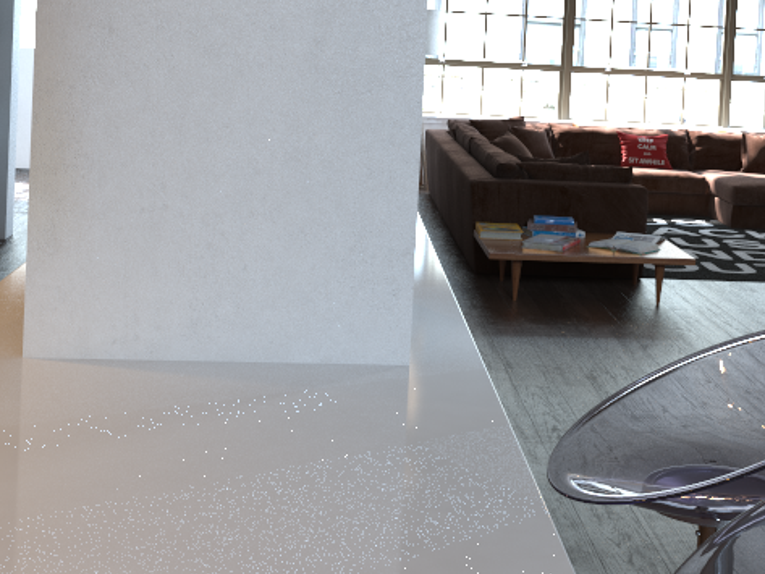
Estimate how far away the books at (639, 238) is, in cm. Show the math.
Edge pixels: (612, 237), (663, 241)
Actual size: about 29.6 cm
Apparent size = sqrt((663 - 612)^2 + (241 - 237)^2) = 51 px
Focal length: about 1430 px
Distance = focal length * actual size / apparent size = 1430 * 29.6 / 51 = 830.0 cm
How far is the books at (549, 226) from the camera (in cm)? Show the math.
Edge pixels: (527, 224), (577, 226)
Actual size: about 28.2 cm
Apparent size = sqrt((577 - 527)^2 + (226 - 224)^2) = 50 px
Distance = focal length * actual size / apparent size = 1430 * 28.2 / 50 = 806.5 cm
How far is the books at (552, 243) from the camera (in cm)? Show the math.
Edge pixels: (523, 241), (580, 245)
Actual size: about 31.1 cm
Apparent size = sqrt((580 - 523)^2 + (245 - 241)^2) = 57 px
Distance = focal length * actual size / apparent size = 1430 * 31.1 / 57 = 780.2 cm
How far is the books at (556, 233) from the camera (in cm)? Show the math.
Edge pixels: (528, 231), (585, 233)
Actual size: about 32.7 cm
Apparent size = sqrt((585 - 528)^2 + (233 - 231)^2) = 57 px
Distance = focal length * actual size / apparent size = 1430 * 32.7 / 57 = 820.4 cm
